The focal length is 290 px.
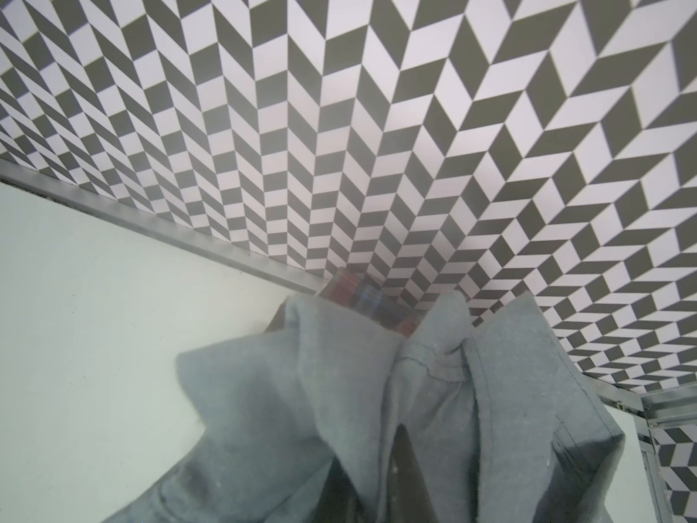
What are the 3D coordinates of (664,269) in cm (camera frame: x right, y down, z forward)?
(25.6, 0.6, 24.1)

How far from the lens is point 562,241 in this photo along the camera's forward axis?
24.6 centimetres

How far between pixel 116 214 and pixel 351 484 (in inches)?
17.01

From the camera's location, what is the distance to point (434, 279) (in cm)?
33.9

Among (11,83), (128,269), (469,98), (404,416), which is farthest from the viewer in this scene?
(128,269)

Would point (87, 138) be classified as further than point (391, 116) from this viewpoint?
Yes

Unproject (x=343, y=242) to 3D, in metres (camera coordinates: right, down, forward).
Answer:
(-0.005, -0.019, 0.339)

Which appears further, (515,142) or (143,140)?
(143,140)

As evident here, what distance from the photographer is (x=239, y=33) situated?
0.19 m

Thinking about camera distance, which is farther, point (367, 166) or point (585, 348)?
point (585, 348)

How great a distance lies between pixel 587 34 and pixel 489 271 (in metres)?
0.19

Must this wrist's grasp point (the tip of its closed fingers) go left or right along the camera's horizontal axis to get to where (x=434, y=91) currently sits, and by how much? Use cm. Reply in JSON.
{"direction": "right", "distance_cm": 5.0}

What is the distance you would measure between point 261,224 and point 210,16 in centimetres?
19.1

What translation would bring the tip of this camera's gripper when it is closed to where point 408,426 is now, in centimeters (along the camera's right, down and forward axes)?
(1.7, 0.0, 0.7)

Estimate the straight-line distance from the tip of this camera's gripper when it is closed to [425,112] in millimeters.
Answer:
186

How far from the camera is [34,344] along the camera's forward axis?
28.2 centimetres

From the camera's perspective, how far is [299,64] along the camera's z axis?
0.20m

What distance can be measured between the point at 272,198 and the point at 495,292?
25.8 cm

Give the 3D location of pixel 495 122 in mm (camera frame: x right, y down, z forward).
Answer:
(94, -83, 191)

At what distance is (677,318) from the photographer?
27.9 cm

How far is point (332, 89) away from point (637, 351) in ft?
1.36

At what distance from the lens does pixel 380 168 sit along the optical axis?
0.24 meters

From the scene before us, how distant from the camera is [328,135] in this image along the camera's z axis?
238 mm

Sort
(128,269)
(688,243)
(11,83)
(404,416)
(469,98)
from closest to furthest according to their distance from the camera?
(404,416), (469,98), (688,243), (11,83), (128,269)

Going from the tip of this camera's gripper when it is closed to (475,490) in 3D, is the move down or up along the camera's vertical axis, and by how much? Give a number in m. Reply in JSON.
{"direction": "down", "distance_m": 0.025}

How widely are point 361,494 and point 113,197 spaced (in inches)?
17.67

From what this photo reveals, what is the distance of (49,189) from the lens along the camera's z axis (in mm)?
358
